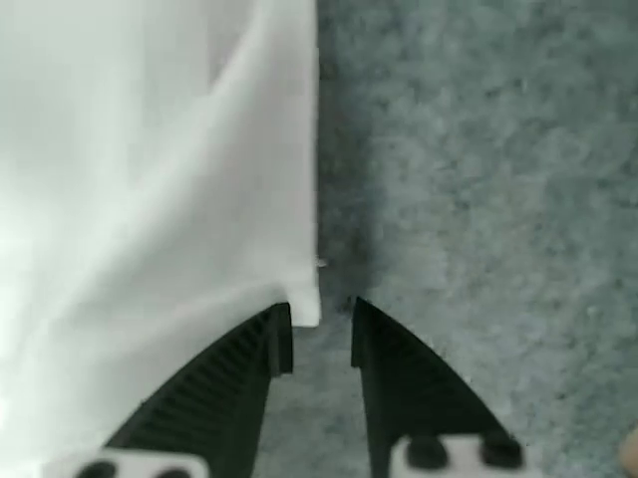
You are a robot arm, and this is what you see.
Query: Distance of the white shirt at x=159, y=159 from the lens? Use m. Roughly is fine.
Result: It's roughly 0.11 m from the lens.
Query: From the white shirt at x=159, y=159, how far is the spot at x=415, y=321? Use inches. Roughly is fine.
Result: It comes to 3 in.
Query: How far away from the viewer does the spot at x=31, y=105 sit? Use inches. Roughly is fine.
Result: It's roughly 4 in from the lens.
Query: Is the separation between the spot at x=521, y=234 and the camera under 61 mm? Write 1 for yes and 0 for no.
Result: 0
